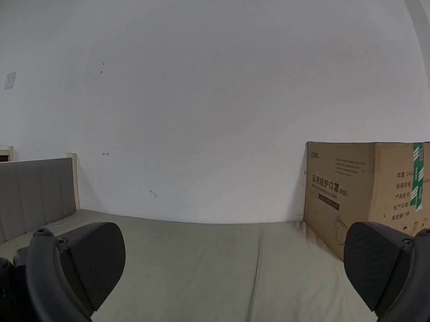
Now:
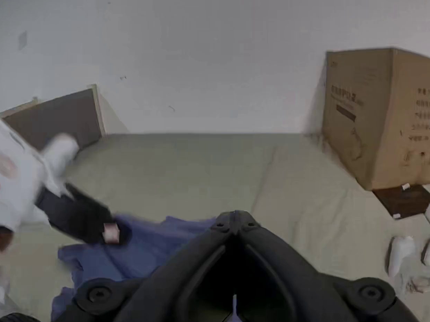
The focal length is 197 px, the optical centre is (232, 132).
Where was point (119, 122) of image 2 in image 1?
[96, 199]
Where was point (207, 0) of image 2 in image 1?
[197, 89]
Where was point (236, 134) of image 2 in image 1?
[219, 224]
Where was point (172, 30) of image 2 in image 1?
[160, 115]
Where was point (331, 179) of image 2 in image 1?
[321, 266]
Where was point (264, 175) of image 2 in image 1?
[255, 268]
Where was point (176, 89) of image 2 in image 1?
[159, 175]
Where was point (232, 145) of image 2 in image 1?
[216, 237]
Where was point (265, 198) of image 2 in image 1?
[261, 292]
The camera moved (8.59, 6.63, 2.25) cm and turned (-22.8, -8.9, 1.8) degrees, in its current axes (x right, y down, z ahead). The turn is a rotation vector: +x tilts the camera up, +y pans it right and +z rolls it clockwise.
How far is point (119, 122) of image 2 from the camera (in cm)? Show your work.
In image 1: (96, 199)
Lens distortion: too large to triangulate
Depth ≈ 125.1 cm
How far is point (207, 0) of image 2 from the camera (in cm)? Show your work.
In image 1: (197, 89)
Lens distortion: too large to triangulate
Depth ≈ 94.5 cm
